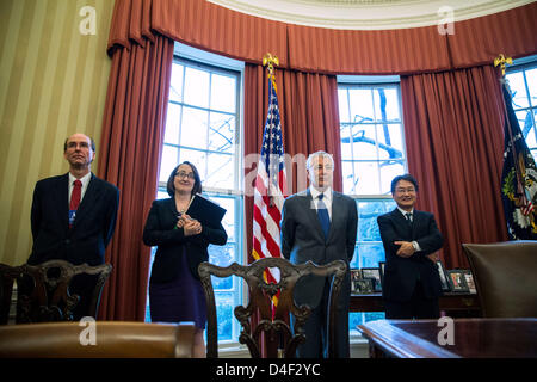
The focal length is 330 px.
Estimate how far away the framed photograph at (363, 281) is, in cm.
283.8
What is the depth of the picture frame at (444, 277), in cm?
266.4
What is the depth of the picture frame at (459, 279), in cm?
271.9
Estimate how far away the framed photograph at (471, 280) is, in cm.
273.8
